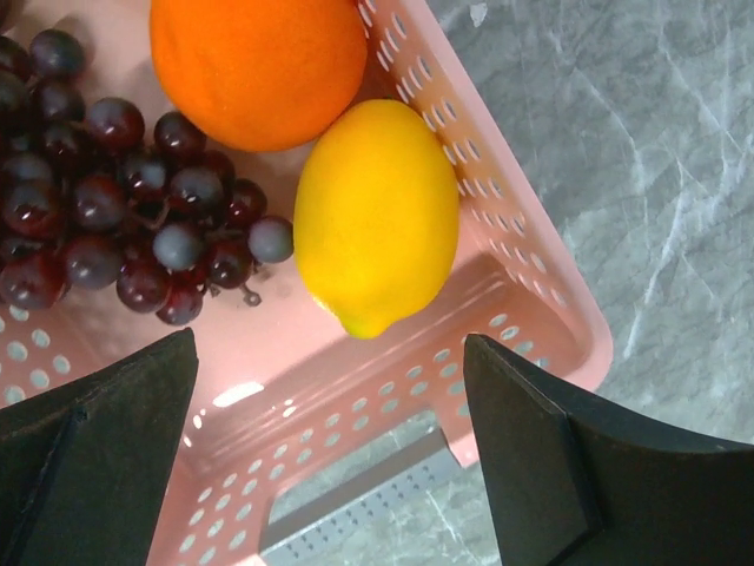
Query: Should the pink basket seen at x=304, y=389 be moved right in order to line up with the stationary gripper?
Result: yes
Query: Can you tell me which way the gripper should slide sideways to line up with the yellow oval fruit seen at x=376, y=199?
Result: right
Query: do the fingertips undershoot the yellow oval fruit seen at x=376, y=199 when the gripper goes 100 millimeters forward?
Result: no
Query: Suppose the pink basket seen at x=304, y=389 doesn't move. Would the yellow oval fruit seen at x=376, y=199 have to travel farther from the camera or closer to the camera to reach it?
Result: farther
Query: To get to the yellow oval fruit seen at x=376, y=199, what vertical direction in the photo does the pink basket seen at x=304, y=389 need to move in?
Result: up
